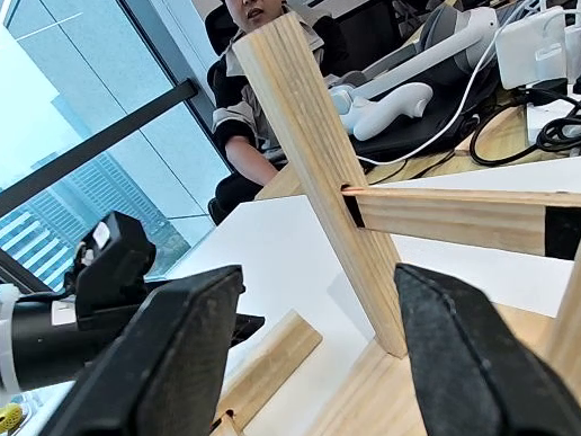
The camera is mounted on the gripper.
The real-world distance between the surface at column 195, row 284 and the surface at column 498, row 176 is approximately 38.7 cm.
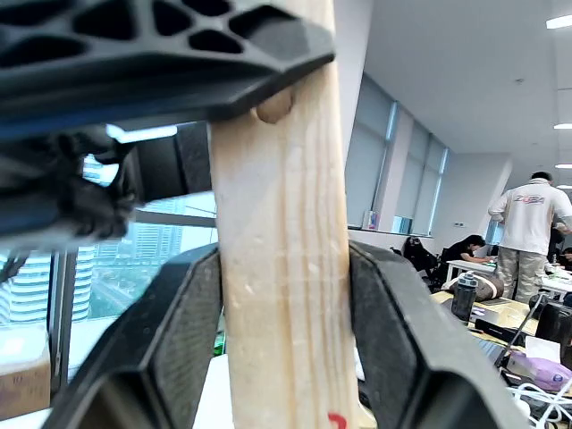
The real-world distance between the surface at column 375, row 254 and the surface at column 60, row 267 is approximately 147.6 cm.
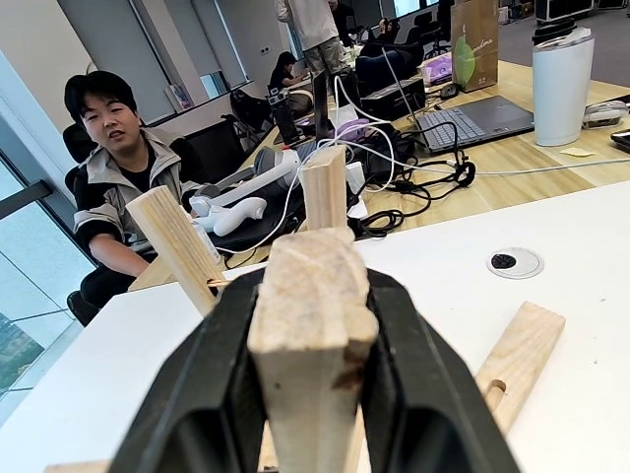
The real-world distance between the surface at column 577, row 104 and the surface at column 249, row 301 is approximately 71.4 cm.
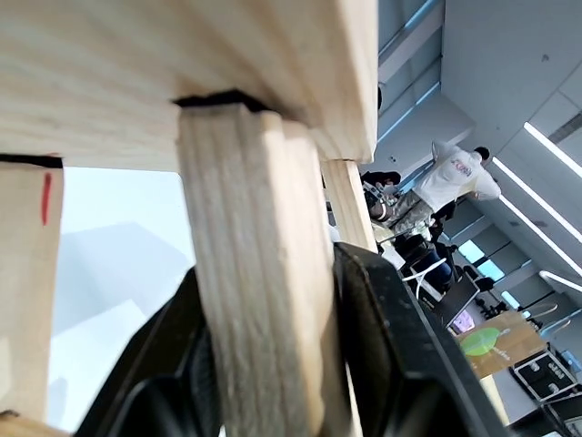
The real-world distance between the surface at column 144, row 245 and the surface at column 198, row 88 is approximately 30.4 cm.
